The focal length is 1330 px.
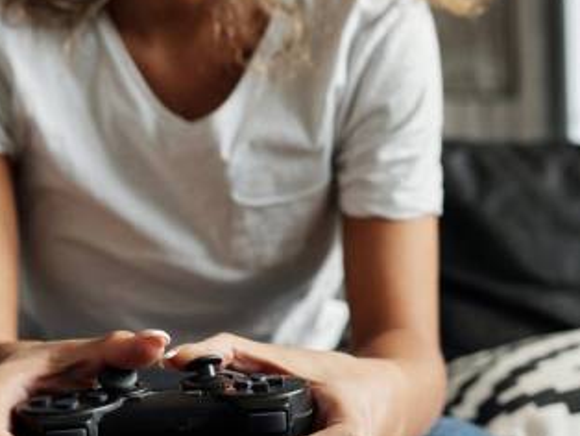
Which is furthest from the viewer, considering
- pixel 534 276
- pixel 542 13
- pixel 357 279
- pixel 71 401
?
pixel 542 13

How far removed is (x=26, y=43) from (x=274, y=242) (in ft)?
0.91

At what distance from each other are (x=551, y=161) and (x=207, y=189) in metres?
0.67

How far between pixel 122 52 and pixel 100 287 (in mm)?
209

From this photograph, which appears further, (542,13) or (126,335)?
(542,13)

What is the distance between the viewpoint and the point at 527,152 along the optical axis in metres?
1.72

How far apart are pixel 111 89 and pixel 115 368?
17.8 inches

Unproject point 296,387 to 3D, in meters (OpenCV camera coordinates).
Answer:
(0.00, 0.09, 0.75)

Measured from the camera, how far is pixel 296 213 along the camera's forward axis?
1.18 m

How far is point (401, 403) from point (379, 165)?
27 cm

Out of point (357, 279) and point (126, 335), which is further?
point (357, 279)

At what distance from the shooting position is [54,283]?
121 cm

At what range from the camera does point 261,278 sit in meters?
1.19

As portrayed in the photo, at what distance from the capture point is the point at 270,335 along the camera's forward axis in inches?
47.6

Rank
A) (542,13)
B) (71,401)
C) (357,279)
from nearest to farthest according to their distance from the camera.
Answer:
1. (71,401)
2. (357,279)
3. (542,13)

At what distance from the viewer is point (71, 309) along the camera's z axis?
1210 millimetres

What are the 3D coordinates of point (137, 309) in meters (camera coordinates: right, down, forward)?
(-0.13, 0.08, 1.18)

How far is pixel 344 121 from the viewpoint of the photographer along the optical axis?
119 cm

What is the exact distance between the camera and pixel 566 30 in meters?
6.45

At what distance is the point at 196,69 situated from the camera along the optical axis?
1.23 meters

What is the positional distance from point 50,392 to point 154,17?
0.53 m

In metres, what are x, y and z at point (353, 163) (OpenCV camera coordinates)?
(0.06, -0.05, 1.15)

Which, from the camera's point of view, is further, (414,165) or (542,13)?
(542,13)
